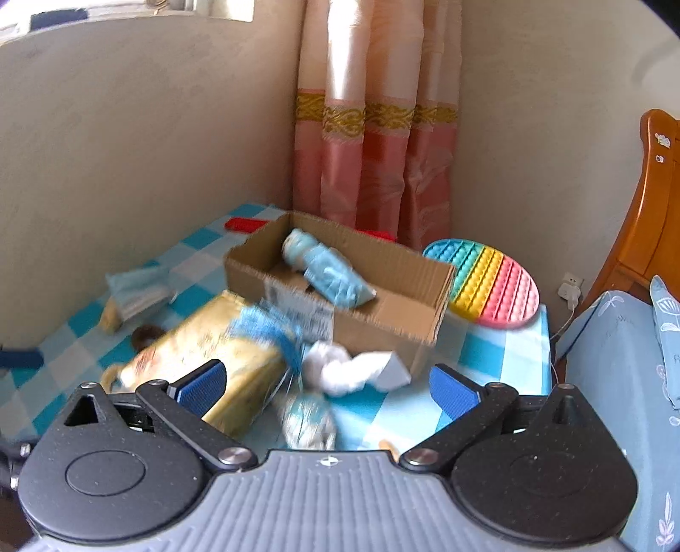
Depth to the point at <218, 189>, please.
50.4 centimeters
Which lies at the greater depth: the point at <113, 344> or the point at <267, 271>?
the point at <267, 271>
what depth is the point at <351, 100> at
44.7 centimeters
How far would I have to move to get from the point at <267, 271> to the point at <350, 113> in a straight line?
29.5 centimeters
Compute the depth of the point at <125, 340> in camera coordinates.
30.4 centimeters
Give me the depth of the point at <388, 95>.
49.8 centimeters
